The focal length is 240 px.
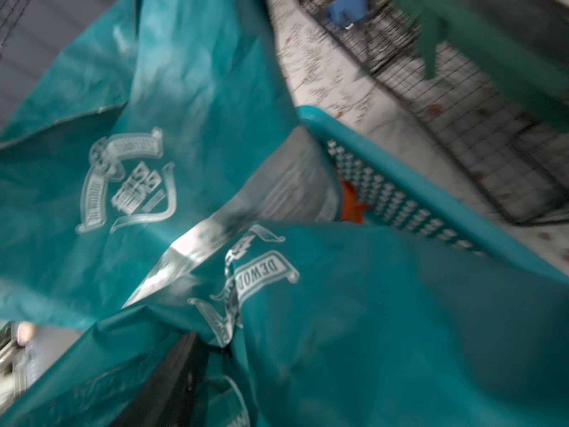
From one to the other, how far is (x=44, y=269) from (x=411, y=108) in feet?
1.157

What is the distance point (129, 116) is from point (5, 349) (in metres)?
0.958

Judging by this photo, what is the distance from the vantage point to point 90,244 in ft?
0.348

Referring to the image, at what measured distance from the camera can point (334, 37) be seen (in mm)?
339

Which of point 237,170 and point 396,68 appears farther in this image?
point 396,68

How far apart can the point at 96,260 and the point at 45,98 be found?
0.228 ft

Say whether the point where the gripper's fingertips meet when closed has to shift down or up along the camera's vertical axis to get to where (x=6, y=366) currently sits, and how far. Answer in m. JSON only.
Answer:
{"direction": "down", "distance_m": 0.356}

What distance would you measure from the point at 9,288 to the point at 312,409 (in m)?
0.134

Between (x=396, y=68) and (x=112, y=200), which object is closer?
(x=112, y=200)

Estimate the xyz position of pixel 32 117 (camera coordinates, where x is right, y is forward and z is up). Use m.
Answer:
(-0.104, 0.085, 0.037)

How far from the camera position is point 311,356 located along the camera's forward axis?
0.215 feet

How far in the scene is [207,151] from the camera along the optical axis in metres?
0.103

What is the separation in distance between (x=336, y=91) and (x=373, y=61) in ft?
0.170

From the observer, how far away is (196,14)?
0.086 m

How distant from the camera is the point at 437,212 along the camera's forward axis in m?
0.189

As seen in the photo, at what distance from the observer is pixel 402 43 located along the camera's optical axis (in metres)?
0.307

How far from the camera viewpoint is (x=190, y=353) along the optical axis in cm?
7.8

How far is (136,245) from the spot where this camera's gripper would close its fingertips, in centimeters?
7.1

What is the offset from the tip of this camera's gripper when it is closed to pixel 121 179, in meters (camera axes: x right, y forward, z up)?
(-0.065, 0.007, 0.064)

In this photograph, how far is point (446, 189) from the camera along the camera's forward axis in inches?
10.81

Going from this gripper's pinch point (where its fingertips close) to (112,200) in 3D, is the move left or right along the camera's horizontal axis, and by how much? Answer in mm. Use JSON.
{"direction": "left", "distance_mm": 71}

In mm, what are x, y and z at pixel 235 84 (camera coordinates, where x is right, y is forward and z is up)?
(-21, 95, 49)

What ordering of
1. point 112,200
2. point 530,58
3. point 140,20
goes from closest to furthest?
point 140,20
point 112,200
point 530,58

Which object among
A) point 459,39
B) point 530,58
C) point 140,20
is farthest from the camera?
point 459,39

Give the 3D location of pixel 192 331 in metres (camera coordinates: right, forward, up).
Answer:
(-0.035, 0.085, -0.041)

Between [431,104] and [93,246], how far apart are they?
1.115 feet

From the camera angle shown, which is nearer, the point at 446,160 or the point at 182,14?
the point at 182,14
